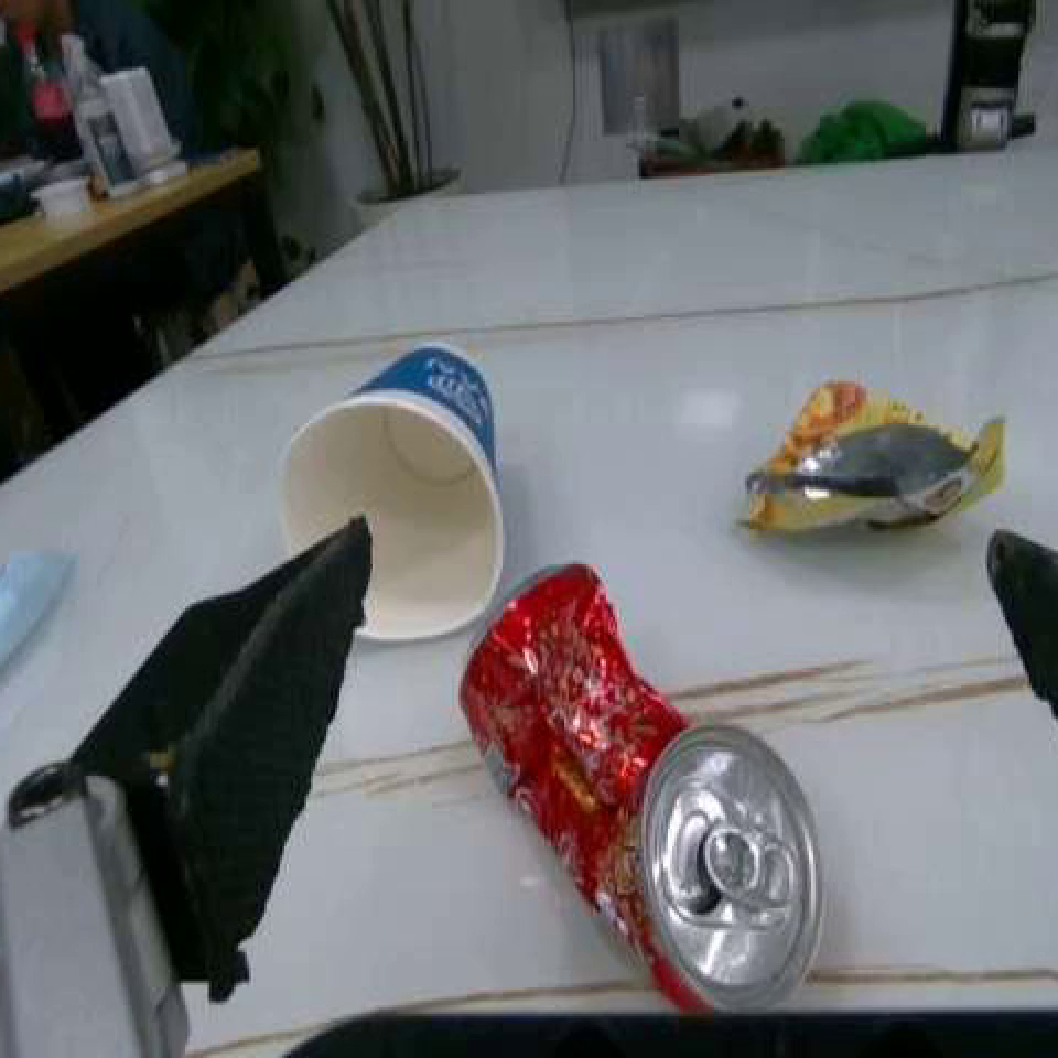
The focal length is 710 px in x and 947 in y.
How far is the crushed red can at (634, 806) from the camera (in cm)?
19.6
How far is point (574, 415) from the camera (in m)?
0.433
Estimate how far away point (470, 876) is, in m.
0.226
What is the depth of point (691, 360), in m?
0.464
